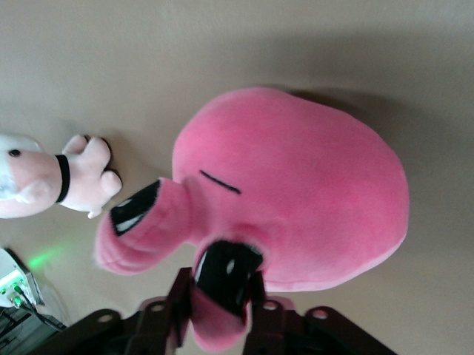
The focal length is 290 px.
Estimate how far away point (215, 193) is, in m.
0.16
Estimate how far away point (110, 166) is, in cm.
47.1
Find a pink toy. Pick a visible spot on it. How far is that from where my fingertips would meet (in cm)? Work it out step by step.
Where the fingertips would meet: pixel (219, 282), depth ≈ 16.4 cm
Pink toy: pixel (285, 188), depth ≈ 16.1 cm
Ahead = object depth − fingertip depth = 16.1 − 16.4 = -0.3 cm
Right of the fingertips ≈ 3.7 cm
Down from the fingertips ≈ -5.4 cm
Total distance = √(ahead² + right² + down²) = √((-0.3)² + 3.7² + (-5.4)²) = 6.6 cm
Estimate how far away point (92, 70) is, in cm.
40.2
